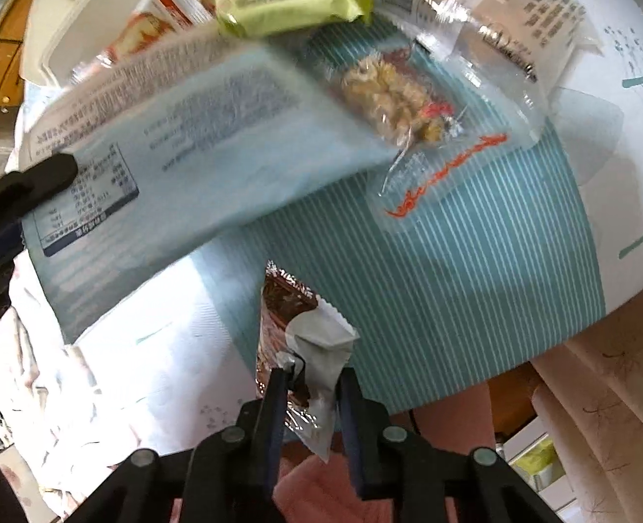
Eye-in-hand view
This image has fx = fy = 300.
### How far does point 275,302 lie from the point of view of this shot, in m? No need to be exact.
0.12 m

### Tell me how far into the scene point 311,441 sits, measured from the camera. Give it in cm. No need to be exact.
12 cm

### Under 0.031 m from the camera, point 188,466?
no

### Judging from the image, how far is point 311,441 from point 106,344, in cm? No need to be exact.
29 cm

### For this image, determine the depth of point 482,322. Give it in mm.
168 mm

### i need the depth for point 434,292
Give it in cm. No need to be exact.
17 cm

